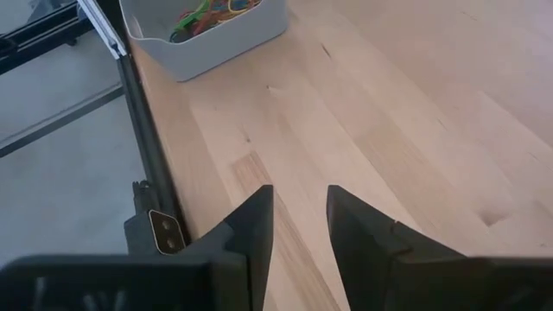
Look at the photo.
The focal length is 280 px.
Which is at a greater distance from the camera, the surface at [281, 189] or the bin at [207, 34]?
The bin at [207, 34].
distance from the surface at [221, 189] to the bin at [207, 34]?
About 7.1 inches.
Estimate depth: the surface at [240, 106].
About 13.4 inches.
